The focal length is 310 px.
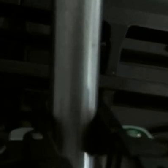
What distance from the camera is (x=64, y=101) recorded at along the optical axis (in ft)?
0.527

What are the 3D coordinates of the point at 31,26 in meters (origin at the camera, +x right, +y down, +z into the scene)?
(-0.044, -0.048, 0.257)

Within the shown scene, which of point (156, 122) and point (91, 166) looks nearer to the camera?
point (91, 166)

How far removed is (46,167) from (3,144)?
26 millimetres

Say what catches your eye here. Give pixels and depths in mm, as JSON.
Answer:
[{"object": "handle", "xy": [77, 41], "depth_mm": 155}]

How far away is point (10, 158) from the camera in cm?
11.7

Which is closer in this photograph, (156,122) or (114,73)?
(114,73)

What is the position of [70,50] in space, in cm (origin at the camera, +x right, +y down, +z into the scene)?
(-0.7, -1.7, 15.6)

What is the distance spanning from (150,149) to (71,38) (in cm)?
6.3

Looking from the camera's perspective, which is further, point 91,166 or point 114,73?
point 114,73

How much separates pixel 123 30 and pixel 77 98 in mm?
104

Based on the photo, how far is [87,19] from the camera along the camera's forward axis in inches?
6.07

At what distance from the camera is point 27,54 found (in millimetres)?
263

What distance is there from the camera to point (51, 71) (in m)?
0.160

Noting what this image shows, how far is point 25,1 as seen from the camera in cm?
21.7

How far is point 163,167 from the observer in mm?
107

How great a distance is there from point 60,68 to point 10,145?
50 millimetres

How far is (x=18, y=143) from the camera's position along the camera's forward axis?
12.7cm
